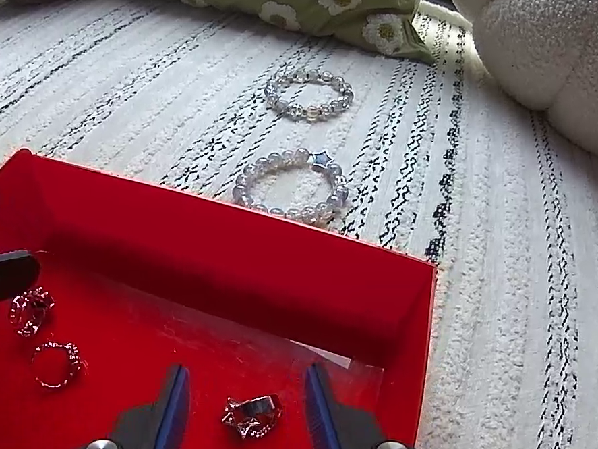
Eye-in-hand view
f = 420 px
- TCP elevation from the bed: 0.053 meters
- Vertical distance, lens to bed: 0.180 meters
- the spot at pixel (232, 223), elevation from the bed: 0.046 meters
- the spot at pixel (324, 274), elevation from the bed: 0.034 meters
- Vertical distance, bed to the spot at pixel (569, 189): 0.000 meters
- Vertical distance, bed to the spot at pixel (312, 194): 0.000 meters
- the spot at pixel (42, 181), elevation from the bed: 0.041 meters
